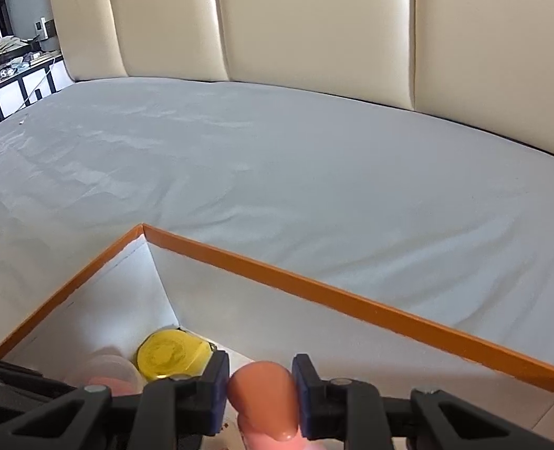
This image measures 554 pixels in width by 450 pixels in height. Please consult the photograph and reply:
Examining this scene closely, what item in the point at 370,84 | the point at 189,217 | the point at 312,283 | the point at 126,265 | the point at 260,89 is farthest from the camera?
the point at 260,89

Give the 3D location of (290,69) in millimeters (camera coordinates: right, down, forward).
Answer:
(32, -349, 834)

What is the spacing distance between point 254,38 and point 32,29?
1.716 metres

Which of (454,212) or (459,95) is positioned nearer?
(454,212)

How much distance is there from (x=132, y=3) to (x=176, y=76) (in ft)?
0.961

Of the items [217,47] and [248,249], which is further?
[217,47]

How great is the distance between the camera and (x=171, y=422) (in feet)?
0.226

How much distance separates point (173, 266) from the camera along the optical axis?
0.920 feet

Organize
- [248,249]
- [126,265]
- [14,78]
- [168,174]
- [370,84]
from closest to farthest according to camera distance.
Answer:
[126,265]
[248,249]
[168,174]
[370,84]
[14,78]

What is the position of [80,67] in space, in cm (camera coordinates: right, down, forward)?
(-80.3, -67.6, 140.3)

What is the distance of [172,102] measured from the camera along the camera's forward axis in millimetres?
903

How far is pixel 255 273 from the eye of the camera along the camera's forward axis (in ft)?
0.760

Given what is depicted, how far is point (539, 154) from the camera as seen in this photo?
57.0cm

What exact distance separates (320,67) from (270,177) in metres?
0.376

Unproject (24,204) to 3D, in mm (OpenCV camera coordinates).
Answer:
(-445, -48, 598)

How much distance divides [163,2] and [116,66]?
0.398m

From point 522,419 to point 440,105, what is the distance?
62.1cm

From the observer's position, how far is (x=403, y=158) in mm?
562

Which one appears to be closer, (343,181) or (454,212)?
(454,212)

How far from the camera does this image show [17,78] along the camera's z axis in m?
1.377

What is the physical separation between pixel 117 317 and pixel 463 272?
1.069ft

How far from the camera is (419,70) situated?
25.75 inches

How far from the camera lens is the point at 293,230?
0.443 meters
